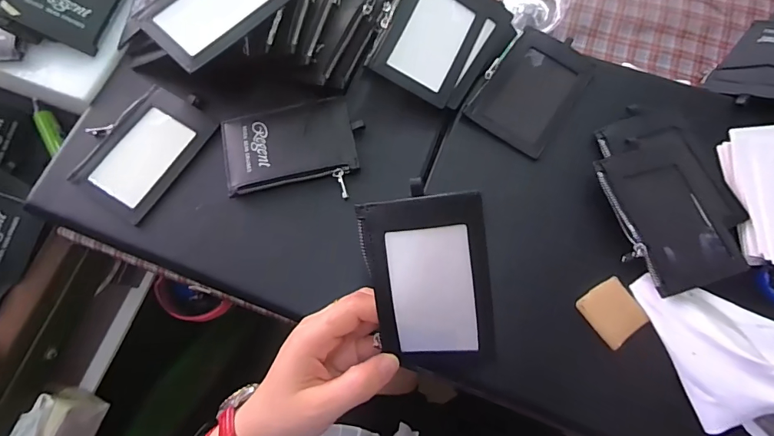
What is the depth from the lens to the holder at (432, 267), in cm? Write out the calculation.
Edge pixels: (417, 195), (434, 364)
Real size across the line of sight ≈ 10.3 cm
Apparent size = √((434 - 417)² + (364 - 195)²) = 170 px
Focal length ≈ 430 px
Depth = focal length · real size / apparent size = 430 · 10.3 / 170 = 26.1 cm
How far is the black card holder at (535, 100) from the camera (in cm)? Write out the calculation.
Edge pixels: (569, 44), (504, 142)
Real size across the line of sight ≈ 10.4 cm
Apparent size = √((569 - 504)² + (142 - 44)²) = 118 px
Depth = focal length · real size / apparent size = 430 · 10.4 / 118 = 37.9 cm
